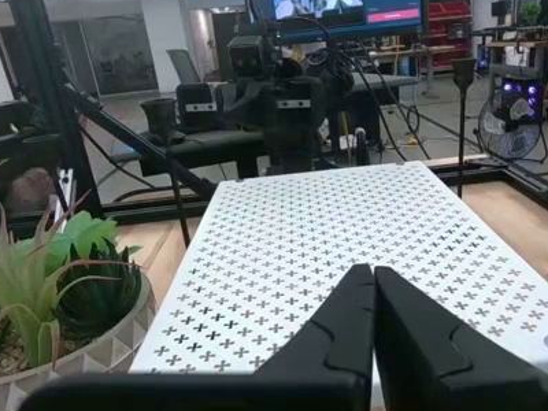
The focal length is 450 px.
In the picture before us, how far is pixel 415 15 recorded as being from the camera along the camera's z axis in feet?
3.267

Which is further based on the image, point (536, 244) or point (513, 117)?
point (513, 117)

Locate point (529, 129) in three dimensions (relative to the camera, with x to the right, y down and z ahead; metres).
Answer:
(2.035, -0.608, 3.308)

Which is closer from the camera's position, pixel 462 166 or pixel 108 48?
pixel 462 166

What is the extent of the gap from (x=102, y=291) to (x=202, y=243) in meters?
0.076

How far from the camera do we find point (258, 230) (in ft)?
1.113

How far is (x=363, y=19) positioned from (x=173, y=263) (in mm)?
780

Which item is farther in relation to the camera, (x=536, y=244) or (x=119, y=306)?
(x=536, y=244)

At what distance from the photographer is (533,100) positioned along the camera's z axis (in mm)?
3289

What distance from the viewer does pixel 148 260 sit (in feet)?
2.243

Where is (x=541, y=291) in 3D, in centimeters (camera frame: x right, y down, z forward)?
(14.0, 4.5, 21.7)

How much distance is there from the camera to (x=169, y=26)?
4174 mm

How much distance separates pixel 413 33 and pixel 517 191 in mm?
495

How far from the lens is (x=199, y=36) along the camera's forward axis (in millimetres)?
4105

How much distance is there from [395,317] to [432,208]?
0.278 m

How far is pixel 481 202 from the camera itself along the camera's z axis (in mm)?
689

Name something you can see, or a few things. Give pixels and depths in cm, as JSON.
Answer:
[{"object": "board", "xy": [374, 240], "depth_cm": 30.1}]

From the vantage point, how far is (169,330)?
236 mm
